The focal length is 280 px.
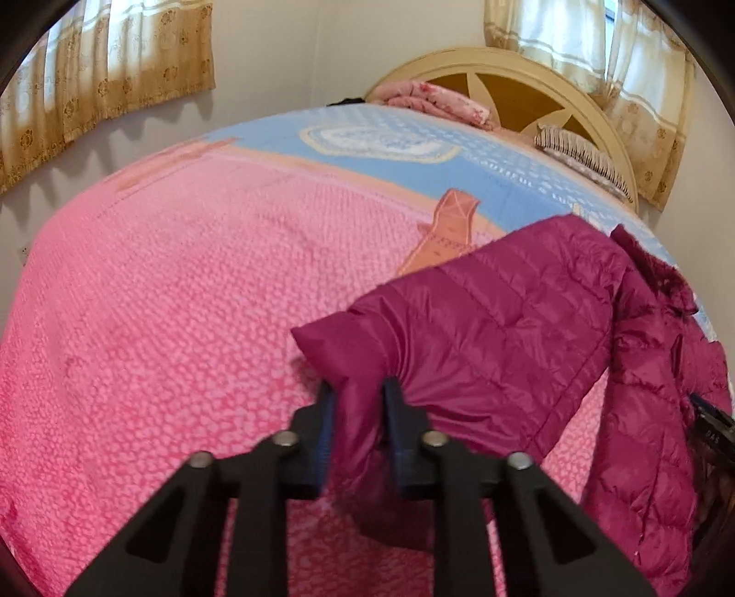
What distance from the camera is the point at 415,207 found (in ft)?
0.907

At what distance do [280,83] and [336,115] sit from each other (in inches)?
52.16

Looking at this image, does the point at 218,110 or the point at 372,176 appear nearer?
the point at 372,176

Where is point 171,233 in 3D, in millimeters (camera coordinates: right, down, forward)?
(-170, -71, 204)

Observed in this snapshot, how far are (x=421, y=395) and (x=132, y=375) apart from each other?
6.12 inches

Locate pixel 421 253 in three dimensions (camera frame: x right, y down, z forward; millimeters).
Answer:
(49, -48, 221)

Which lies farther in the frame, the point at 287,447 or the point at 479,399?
the point at 479,399

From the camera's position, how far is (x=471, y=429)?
11.5cm

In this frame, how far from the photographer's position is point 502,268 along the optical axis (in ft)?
0.651

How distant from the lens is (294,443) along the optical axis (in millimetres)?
74

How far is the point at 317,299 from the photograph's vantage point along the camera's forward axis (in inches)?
6.76

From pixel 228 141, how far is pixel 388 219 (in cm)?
40.3

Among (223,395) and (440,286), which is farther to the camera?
(440,286)

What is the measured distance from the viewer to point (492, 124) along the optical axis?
1007 millimetres

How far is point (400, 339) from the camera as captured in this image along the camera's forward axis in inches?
5.43

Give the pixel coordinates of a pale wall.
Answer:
[321,50]

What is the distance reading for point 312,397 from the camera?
0.421ft

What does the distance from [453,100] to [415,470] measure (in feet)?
4.275
